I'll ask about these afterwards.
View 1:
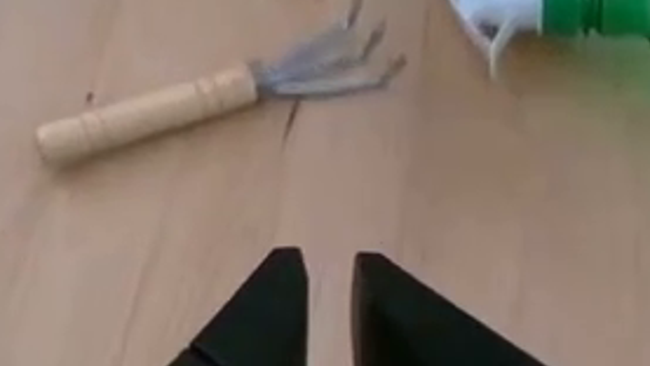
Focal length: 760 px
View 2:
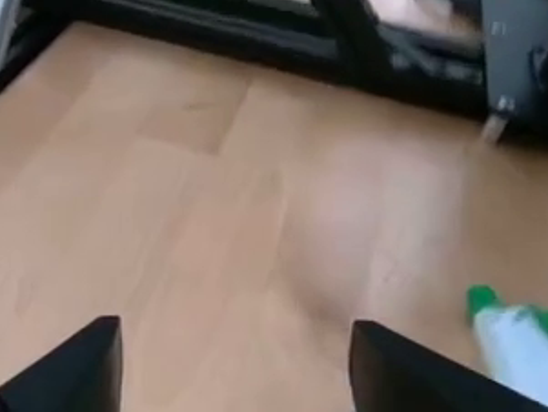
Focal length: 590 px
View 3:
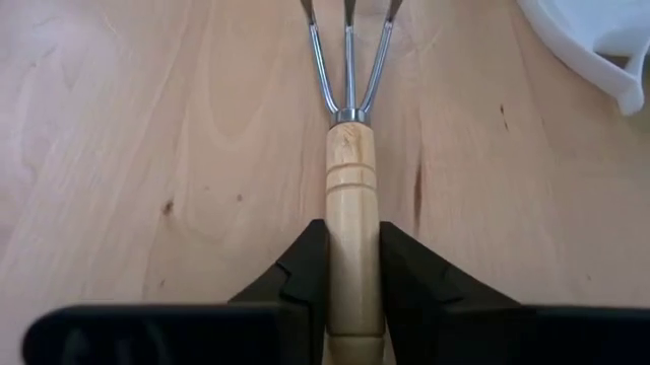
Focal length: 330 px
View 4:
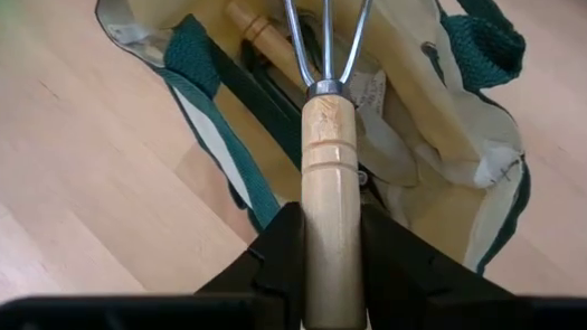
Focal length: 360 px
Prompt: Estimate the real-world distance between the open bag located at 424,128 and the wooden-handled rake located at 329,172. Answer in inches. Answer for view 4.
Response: Looks like 6.2 inches.

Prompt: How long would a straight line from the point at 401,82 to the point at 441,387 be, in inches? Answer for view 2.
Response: Around 13.7 inches, point to point.

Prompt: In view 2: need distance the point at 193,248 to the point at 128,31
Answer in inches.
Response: It comes to 8.4 inches.

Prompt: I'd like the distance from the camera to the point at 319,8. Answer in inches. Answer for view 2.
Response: 15.3 inches, roughly.

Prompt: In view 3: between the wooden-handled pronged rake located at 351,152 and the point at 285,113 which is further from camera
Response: The point at 285,113 is further away.

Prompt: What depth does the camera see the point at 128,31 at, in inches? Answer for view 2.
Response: Approximately 16.6 inches.

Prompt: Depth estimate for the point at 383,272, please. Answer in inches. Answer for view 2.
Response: The depth is 11.6 inches.

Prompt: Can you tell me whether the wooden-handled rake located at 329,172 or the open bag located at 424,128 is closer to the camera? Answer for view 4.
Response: The wooden-handled rake is closer to the camera.

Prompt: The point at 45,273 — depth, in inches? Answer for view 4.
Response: Somewhere near 13.0 inches.

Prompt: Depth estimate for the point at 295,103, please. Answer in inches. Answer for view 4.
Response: It's 10.7 inches away.

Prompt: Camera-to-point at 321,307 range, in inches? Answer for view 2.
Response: Its depth is about 10.7 inches.

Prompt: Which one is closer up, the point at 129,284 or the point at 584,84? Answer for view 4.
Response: Looks like the point at 584,84.

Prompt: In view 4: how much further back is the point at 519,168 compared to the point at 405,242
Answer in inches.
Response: by 1.7 inches

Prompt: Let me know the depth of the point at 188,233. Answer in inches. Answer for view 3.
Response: I'd estimate 4.2 inches.

